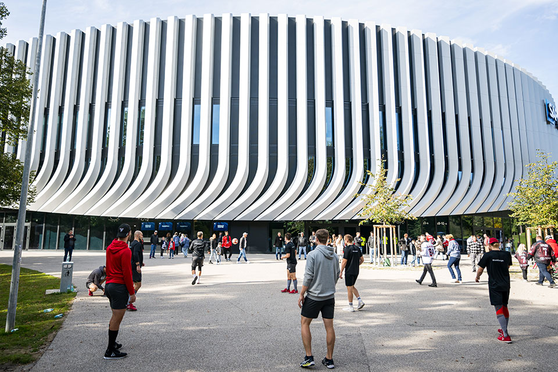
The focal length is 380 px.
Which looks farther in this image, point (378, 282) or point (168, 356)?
point (378, 282)

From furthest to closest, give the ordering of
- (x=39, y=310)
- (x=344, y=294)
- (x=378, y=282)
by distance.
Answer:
1. (x=378, y=282)
2. (x=344, y=294)
3. (x=39, y=310)

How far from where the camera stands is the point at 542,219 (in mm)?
16938

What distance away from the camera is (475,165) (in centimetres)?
3175

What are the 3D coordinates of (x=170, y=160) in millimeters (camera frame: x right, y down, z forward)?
(-8438, -2003, 29406)

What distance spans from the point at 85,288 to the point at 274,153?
20221 mm

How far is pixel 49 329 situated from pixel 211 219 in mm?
20719

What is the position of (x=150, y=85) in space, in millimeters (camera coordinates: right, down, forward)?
(-10207, -7949, 30109)

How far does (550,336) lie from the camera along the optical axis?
20.5 ft

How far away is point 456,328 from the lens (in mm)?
6797

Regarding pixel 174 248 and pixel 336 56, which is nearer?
pixel 174 248

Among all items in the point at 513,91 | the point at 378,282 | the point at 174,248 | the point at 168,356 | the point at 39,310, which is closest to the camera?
the point at 168,356

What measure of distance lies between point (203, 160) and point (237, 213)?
502cm

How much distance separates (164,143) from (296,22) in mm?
14424

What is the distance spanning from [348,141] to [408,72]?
7.97m

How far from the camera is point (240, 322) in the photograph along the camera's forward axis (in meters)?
7.21

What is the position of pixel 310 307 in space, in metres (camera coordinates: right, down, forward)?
(0.41, 1.57, 4.93)

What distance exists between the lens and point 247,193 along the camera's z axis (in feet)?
93.5

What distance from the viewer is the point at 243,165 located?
95.1ft

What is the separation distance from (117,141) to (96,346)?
2708 cm

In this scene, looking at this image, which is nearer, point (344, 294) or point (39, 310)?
point (39, 310)

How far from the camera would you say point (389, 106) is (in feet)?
101

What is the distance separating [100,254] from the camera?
2541 centimetres
